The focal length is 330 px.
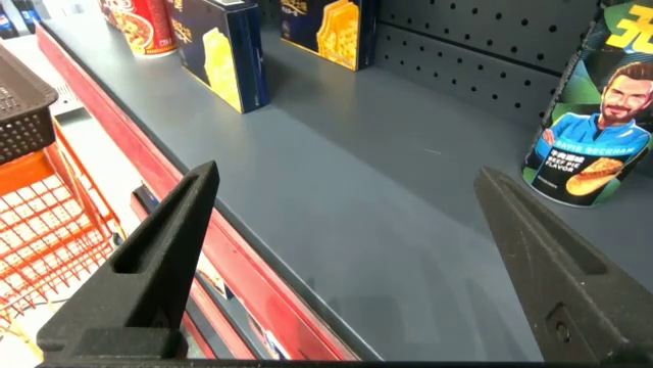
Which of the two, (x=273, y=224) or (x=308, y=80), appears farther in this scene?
(x=308, y=80)

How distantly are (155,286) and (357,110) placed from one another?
0.326 metres

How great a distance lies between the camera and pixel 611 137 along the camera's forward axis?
0.776ft

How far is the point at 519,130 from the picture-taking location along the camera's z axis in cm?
35.4

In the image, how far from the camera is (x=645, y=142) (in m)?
0.234

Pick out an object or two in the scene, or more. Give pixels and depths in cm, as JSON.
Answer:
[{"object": "similar can", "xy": [592, 112], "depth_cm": 23.3}]

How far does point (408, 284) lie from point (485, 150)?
175mm

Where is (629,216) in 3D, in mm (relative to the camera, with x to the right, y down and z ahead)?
(258, 30, 278)

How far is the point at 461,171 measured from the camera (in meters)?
0.306

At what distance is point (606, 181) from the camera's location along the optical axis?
259mm

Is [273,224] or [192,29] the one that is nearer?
[273,224]

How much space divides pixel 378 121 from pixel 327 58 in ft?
0.535

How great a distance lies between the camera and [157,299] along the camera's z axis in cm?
7.6

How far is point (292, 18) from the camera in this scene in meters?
0.479

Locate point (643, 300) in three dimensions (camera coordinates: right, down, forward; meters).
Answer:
(0.068, 0.025, 0.070)

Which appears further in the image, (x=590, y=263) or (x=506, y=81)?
(x=506, y=81)

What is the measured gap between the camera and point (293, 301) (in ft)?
0.702

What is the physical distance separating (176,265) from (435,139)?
0.302 metres
